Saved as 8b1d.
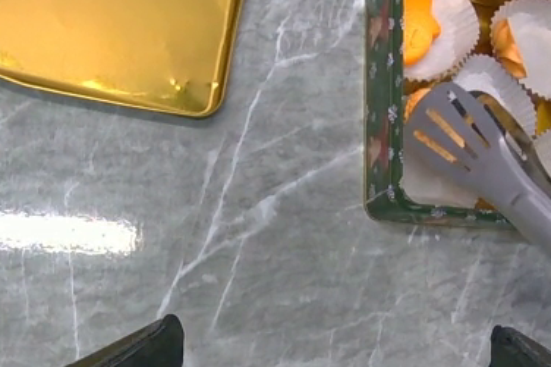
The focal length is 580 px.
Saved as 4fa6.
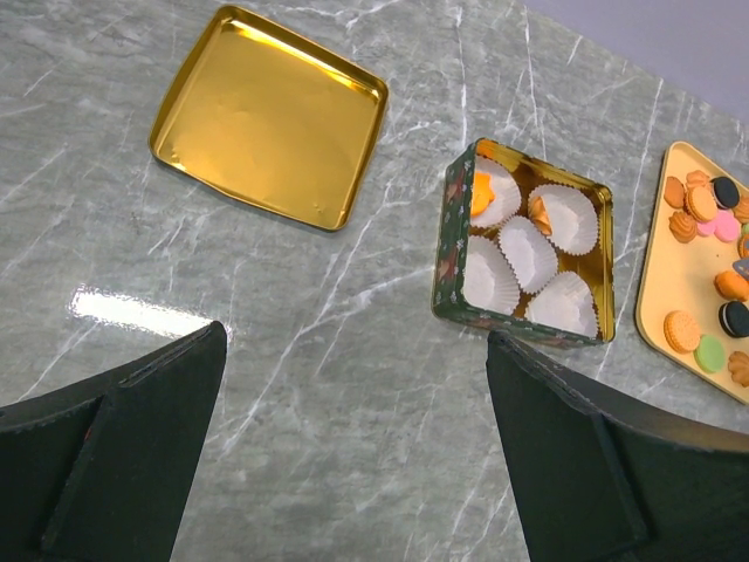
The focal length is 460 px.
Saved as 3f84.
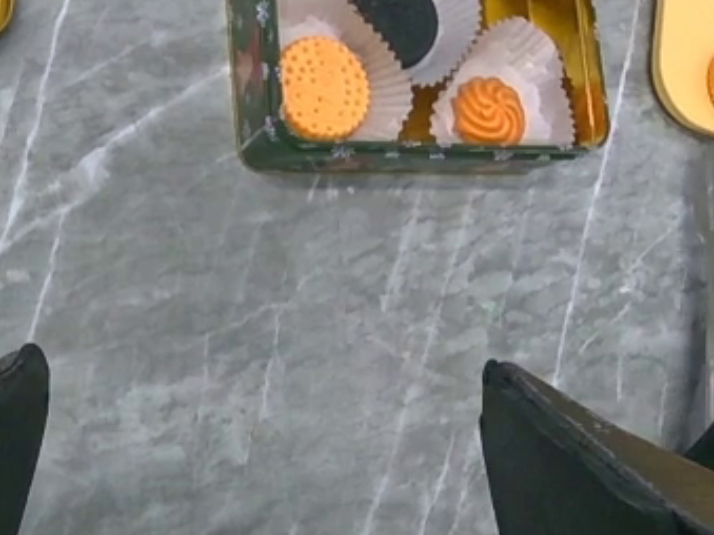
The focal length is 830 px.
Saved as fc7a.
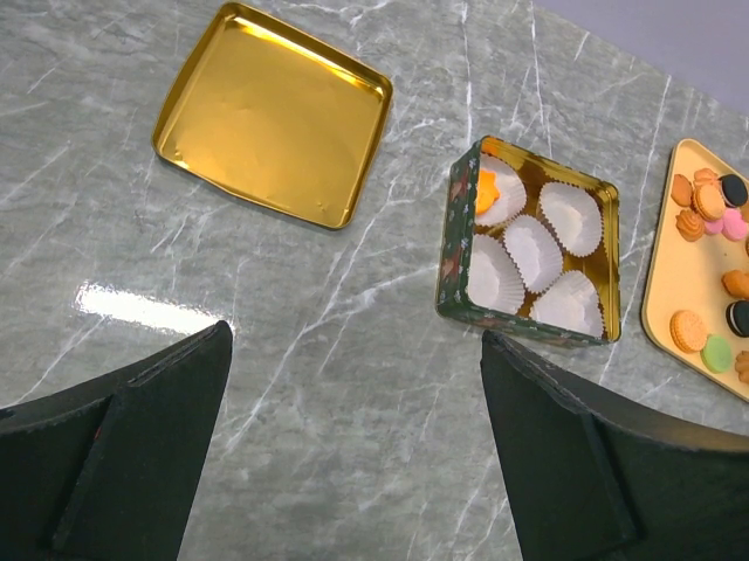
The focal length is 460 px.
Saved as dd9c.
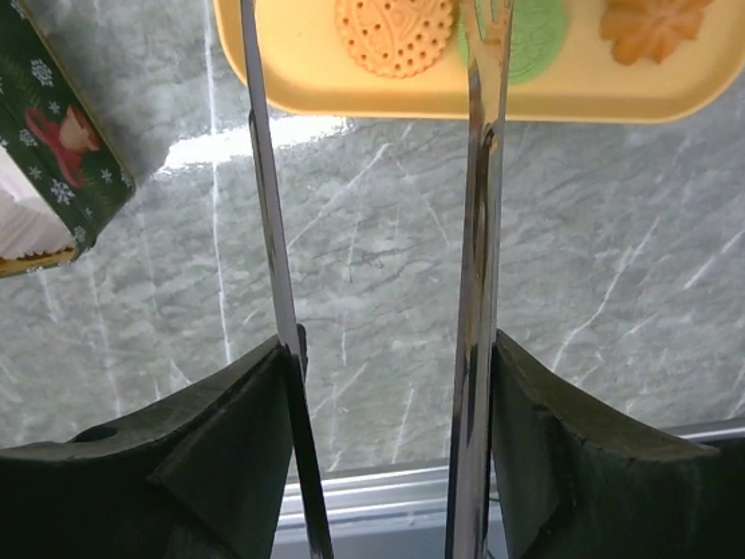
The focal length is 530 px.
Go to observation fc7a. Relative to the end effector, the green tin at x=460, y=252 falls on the right.
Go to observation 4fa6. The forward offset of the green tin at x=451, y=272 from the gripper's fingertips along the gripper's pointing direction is 0.186 metres.
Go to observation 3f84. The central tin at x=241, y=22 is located 0.250 metres from the end effector's fingertips.
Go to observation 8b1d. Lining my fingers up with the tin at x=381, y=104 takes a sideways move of 0.018 metres right.
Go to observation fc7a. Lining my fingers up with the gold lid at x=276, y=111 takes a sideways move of 0.086 metres left.
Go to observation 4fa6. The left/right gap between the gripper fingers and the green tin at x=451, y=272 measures 0.073 metres right.
